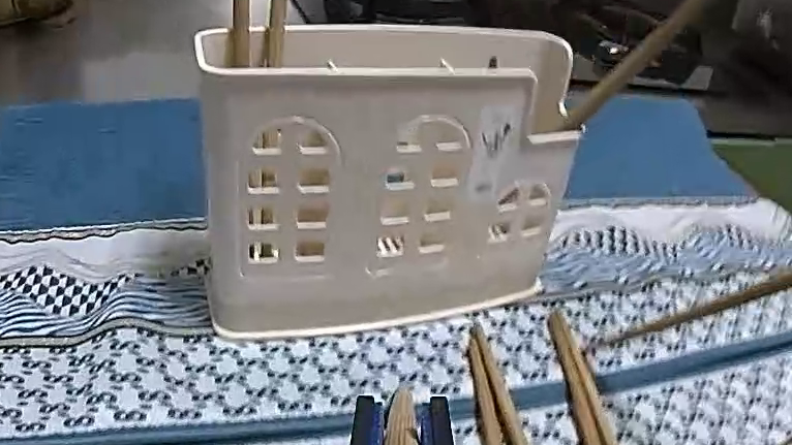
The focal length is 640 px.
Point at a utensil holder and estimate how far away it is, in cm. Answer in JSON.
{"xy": [382, 177], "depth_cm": 28.4}
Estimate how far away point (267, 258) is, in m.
0.296
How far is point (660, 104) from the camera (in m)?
0.628
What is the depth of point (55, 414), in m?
0.254
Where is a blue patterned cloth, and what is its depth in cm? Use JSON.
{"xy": [87, 392], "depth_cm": 26.8}
